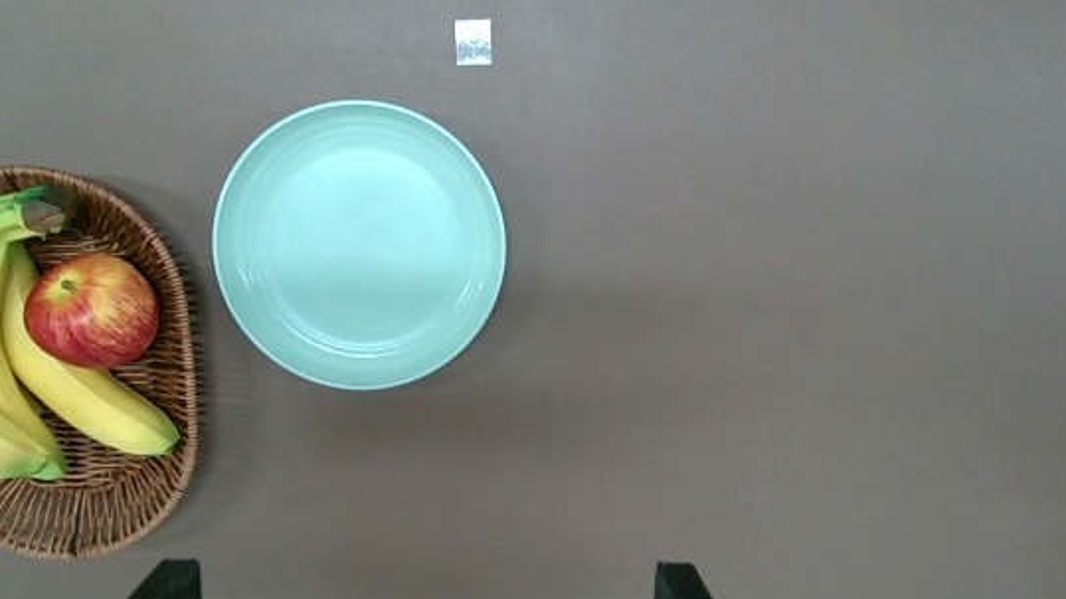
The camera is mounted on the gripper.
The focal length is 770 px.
**To pick up the pale green plate, how wide is it across?**
19.9 centimeters

**Need depth of the pale green plate from the camera.**
53.7 centimeters

**Find the distance between the small tag located at column 473, row 42 and the wicker basket located at column 97, row 518.**
43.5 centimeters

